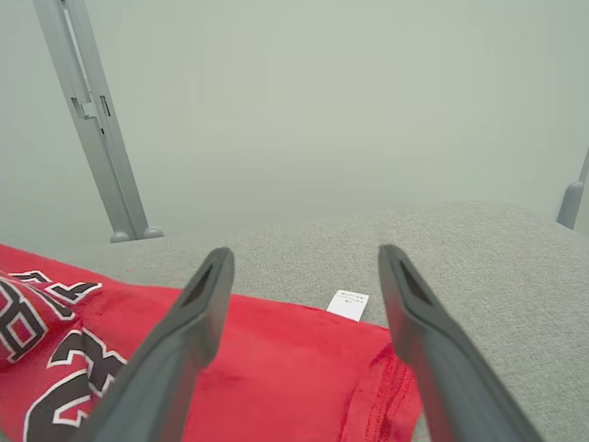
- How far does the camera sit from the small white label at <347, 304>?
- about 29.1 centimeters
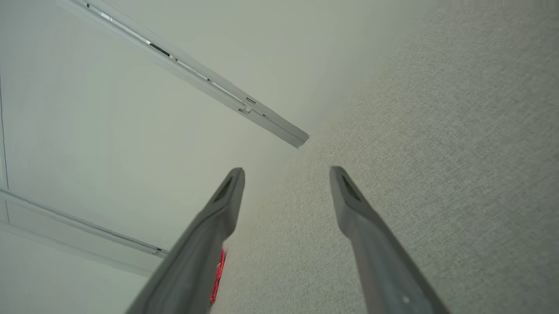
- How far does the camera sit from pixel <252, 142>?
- about 81.2 centimeters
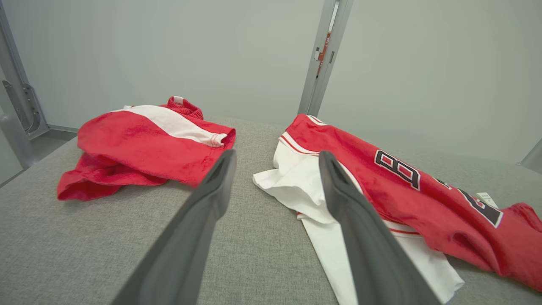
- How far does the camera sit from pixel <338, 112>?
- about 73.1 centimeters
